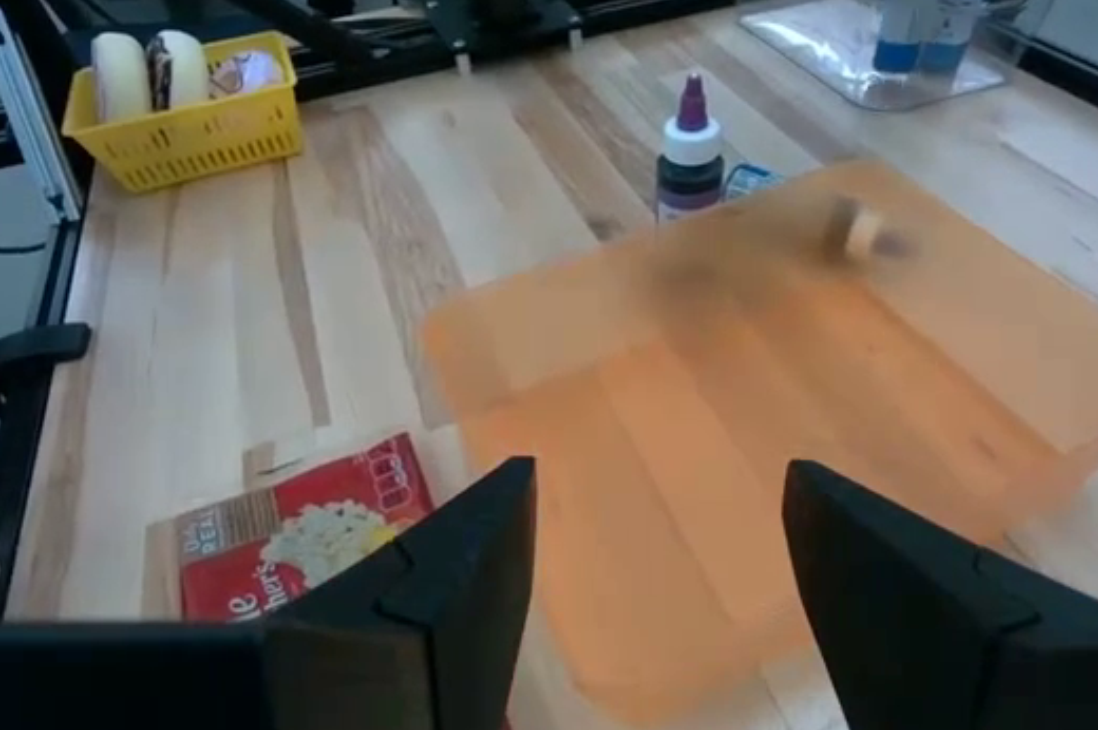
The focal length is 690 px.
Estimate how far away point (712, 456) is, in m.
0.319
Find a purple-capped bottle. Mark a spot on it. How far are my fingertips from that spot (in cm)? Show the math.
Where the fingertips would meet: pixel (663, 488), depth ≈ 10.9 cm
Purple-capped bottle: pixel (689, 159), depth ≈ 33.8 cm
Forward = object depth − fingertip depth = 33.8 − 10.9 = 22.9 cm
Right of the fingertips ≈ 3.5 cm
Down from the fingertips ≈ -12.4 cm
Straight-line distance = √(forward² + right² + down²) = √(22.9² + 3.5² + (-12.4)²) = 26.3 cm
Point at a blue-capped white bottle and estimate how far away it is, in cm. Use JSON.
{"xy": [947, 53], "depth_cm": 53.9}
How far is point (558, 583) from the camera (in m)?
0.280
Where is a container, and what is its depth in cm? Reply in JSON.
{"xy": [172, 146], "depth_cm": 48.6}
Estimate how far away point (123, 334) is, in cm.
39.9
